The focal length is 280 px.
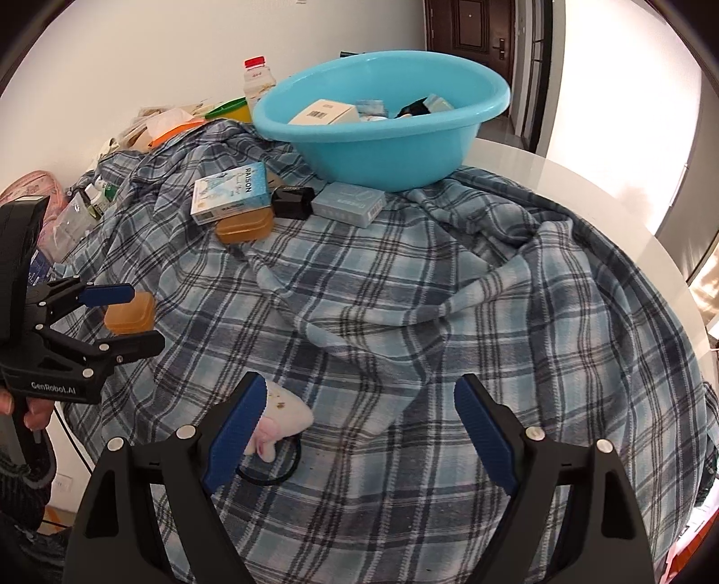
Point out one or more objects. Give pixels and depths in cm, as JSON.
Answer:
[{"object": "orange case", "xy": [131, 312], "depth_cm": 20.2}]

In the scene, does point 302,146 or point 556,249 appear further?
point 302,146

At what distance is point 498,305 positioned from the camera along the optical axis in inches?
7.50

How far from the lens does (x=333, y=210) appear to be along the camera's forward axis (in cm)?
26.6

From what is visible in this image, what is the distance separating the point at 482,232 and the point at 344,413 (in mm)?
193

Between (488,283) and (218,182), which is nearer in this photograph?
(488,283)

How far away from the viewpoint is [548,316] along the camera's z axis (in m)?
0.173

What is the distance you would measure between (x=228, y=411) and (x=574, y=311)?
223 mm

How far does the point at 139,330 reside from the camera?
0.200 meters

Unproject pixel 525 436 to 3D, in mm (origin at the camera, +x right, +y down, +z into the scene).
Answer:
(51, 41, 66)

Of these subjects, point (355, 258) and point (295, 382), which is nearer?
point (295, 382)

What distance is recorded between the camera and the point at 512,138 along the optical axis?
2298mm

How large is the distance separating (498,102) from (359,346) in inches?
9.83

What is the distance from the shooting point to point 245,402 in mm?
88

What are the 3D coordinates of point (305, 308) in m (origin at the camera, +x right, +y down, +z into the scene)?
(-0.041, 0.005, 0.210)

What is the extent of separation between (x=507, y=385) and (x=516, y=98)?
378.3 cm

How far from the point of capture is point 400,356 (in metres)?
0.175

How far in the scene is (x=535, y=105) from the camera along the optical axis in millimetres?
1584
